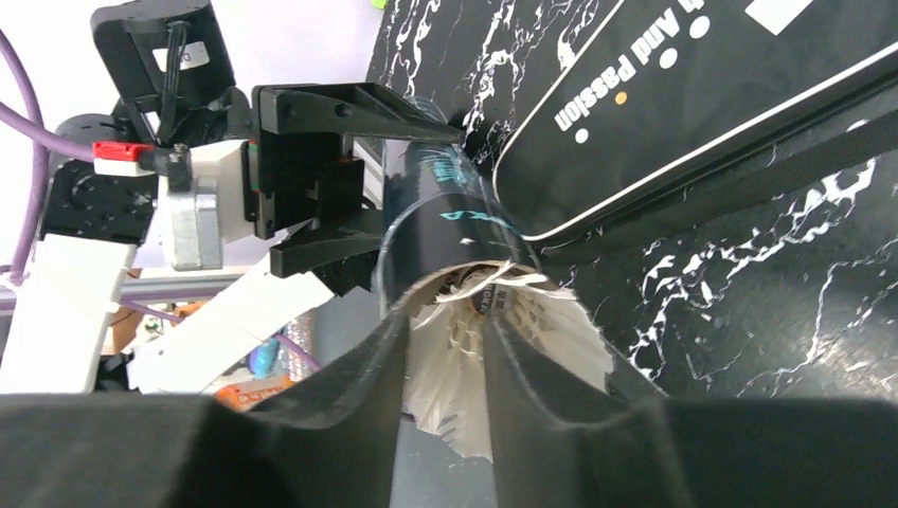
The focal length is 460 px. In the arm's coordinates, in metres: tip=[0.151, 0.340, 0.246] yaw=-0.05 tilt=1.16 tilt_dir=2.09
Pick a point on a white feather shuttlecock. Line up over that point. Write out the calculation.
White feather shuttlecock: pixel (543, 311)
Where the gripper would land: (444, 319)
Offset right in the image ≈ 0.018 m
Offset up in the image ≈ 0.003 m
Image right, in the arm's axes = (cos(yaw), sin(yaw)) = (cos(-0.05), sin(-0.05)) = (0.999, -0.050)
Image up, in the arm's axes = (-sin(yaw), cos(yaw)) = (0.050, 0.999)
Move = offset right × image right + offset up × image up = 0.018 × (0.999, -0.050) + 0.003 × (0.050, 0.999) = (0.018, 0.002) m
Target = tip + move = (0.151, 0.340) + (0.018, 0.002) = (0.169, 0.342) m
Length of the move = √(0.018² + 0.002²) = 0.018 m
Already lined up (within 0.02 m)? 0.018 < 0.02, so yes
